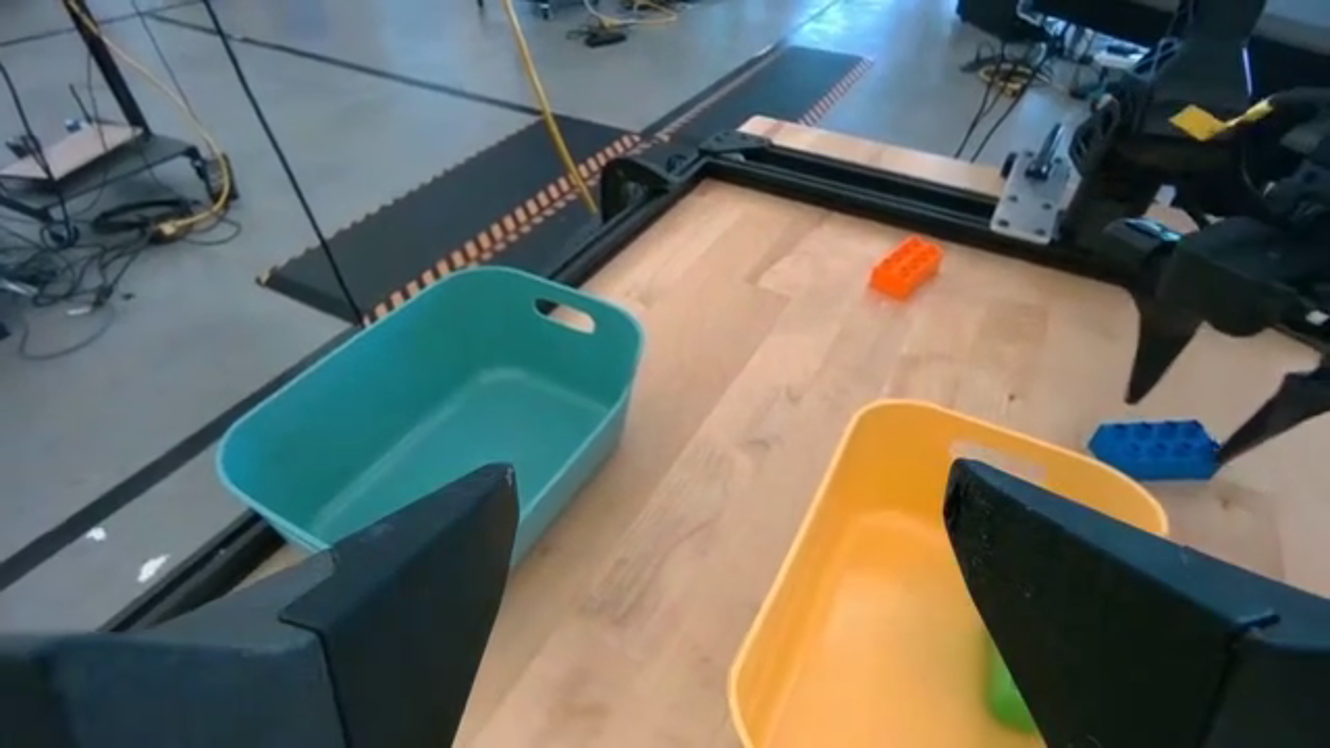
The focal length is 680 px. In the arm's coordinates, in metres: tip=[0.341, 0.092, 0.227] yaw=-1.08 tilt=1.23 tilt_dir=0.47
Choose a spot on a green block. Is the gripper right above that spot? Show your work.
Green block: at (1000, 705)
Where the gripper would land: below the picture
Offset right in the picture ≈ 0.141 m
Offset up in the picture ≈ 0.064 m
Picture right, in the arm's axes = (cos(yaw), sin(yaw)) = (cos(-1.08), sin(-1.08)) = (0.471, -0.882)
Picture up, in the arm's axes = (-sin(yaw), cos(yaw)) = (0.882, 0.471)
Move = offset right × picture right + offset up × picture up = 0.141 × (0.471, -0.882) + 0.064 × (0.882, 0.471) = (0.123, -0.094) m
New position = tip + move = (0.341, 0.092) + (0.123, -0.094) = (0.464, -0.002) m
Distance to move = √(0.123² + (-0.094)²) = 0.155 m
Lined up (within 0.02 m)? 0.155 ≥ 0.02, so no
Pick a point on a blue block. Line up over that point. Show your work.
Blue block: at (1160, 449)
Where the gripper would land: below the picture
Offset right in the picture ≈ 0.293 m
Offset up in the picture ≈ 0.213 m
Picture right, in the arm's axes = (cos(yaw), sin(yaw)) = (cos(-1.08), sin(-1.08)) = (0.471, -0.882)
Picture up, in the arm's axes = (-sin(yaw), cos(yaw)) = (0.882, 0.471)
Move = offset right × picture right + offset up × picture up = 0.293 × (0.471, -0.882) + 0.213 × (0.882, 0.471) = (0.326, -0.158) m
New position = tip + move = (0.341, 0.092) + (0.326, -0.158) = (0.667, -0.066) m
Distance to move = √(0.326² + (-0.158)²) = 0.362 m
Already lined up (within 0.02 m)? 0.362 ≥ 0.02, so no
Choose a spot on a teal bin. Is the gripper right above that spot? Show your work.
Teal bin: at (472, 385)
Where the gripper would land: below the picture
Offset right in the picture ≈ -0.139 m
Offset up in the picture ≈ 0.279 m
Picture right, in the arm's axes = (cos(yaw), sin(yaw)) = (cos(-1.08), sin(-1.08)) = (0.471, -0.882)
Picture up, in the arm's axes = (-sin(yaw), cos(yaw)) = (0.882, 0.471)
Move = offset right × picture right + offset up × picture up = -0.139 × (0.471, -0.882) + 0.279 × (0.882, 0.471) = (0.181, 0.254) m
New position = tip + move = (0.341, 0.092) + (0.181, 0.254) = (0.522, 0.346) m
Distance to move = √(0.181² + 0.254²) = 0.312 m
Lined up (within 0.02 m)? 0.312 ≥ 0.02, so no
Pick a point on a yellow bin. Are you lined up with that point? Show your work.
Yellow bin: at (857, 674)
Where the gripper would land: below the picture
Offset right in the picture ≈ 0.084 m
Offset up in the picture ≈ 0.085 m
Picture right, in the arm's axes = (cos(yaw), sin(yaw)) = (cos(-1.08), sin(-1.08)) = (0.471, -0.882)
Picture up, in the arm's axes = (-sin(yaw), cos(yaw)) = (0.882, 0.471)
Move = offset right × picture right + offset up × picture up = 0.084 × (0.471, -0.882) + 0.085 × (0.882, 0.471) = (0.115, -0.034) m
New position = tip + move = (0.341, 0.092) + (0.115, -0.034) = (0.456, 0.058) m
Distance to move = √(0.115² + (-0.034)²) = 0.120 m
Lined up (within 0.02 m)? 0.120 ≥ 0.02, so no
